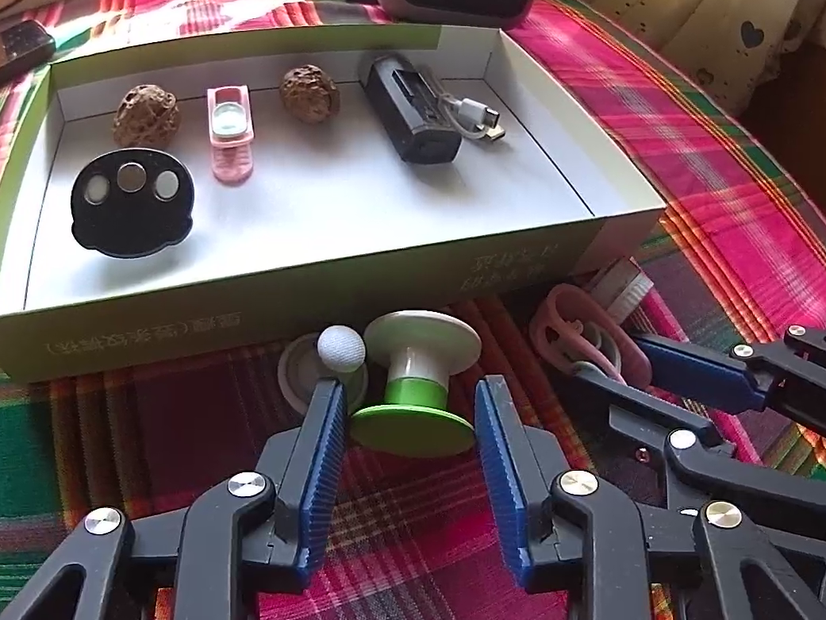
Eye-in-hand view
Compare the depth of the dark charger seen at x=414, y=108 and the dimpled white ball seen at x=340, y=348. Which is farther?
That's the dark charger.
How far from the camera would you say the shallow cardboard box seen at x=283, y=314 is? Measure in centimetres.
Roughly 13.5cm from the viewpoint.
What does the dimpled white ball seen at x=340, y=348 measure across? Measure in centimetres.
Around 1.2cm across.
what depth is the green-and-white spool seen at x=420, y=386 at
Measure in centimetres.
12.1cm, roughly.
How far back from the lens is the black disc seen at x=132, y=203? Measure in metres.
That's 0.147m.
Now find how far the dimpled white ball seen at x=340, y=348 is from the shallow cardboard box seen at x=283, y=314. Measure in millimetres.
Just about 26mm.
